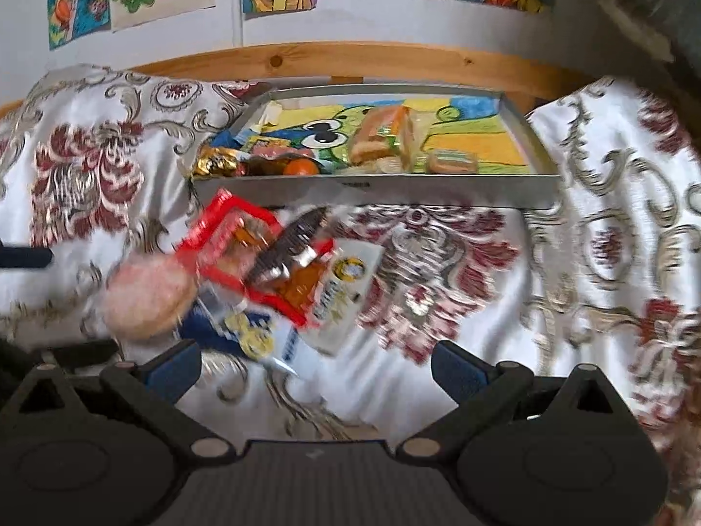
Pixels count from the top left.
[INFO] farther target (the grey tray at 366,194, the white-and-yellow packet at 341,293): grey tray
[INFO] farther target (the wooden bed rail at 361,62, the dark bar at 292,239): wooden bed rail
[INFO] farther target (the orange sweet at 300,168, the round pink cake at 148,298): orange sweet
[INFO] farther target (the blue packet at 244,332, the red packet at 240,253): red packet
[INFO] est. distance the grey tray at 366,194 to the red packet at 240,253 (centimetres): 11.8
[INFO] the white-and-yellow packet at 341,293 measured length (centimetres): 8.3
